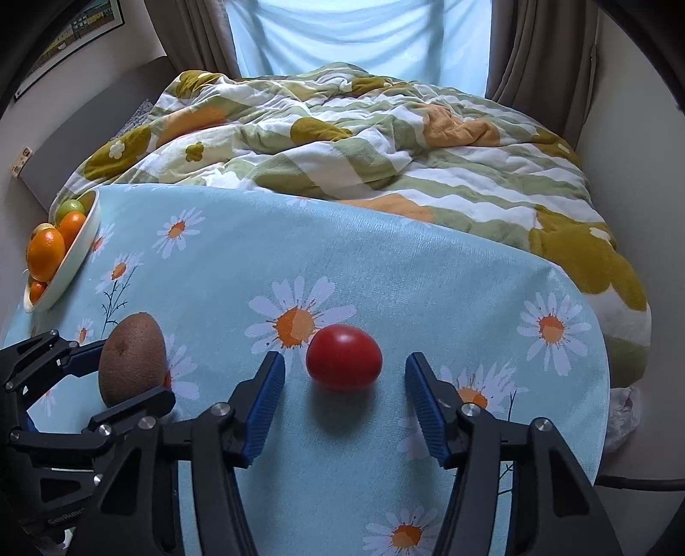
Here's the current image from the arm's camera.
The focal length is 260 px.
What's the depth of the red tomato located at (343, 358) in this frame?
approximately 106 millimeters
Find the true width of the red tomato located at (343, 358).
approximately 33 millimeters
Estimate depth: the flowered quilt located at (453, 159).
approximately 506 millimeters
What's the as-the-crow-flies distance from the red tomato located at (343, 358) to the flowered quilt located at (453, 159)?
approximately 576 millimeters
